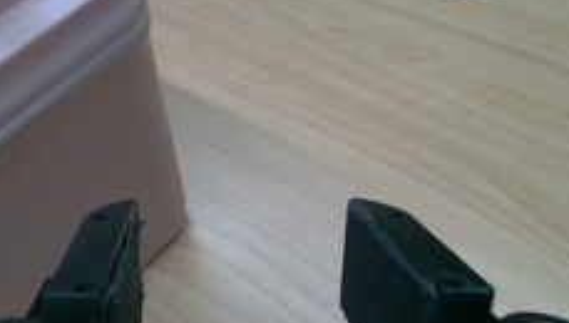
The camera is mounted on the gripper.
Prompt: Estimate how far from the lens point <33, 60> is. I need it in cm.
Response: About 15 cm from the camera.

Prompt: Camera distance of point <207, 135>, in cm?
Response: I'd say 32 cm.

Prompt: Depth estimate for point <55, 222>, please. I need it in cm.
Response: Approximately 19 cm.

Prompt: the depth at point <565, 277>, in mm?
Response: I'd estimate 263 mm.

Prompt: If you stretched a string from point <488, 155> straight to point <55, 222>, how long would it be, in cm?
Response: 23 cm or so.

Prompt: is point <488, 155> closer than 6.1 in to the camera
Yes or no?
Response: No.

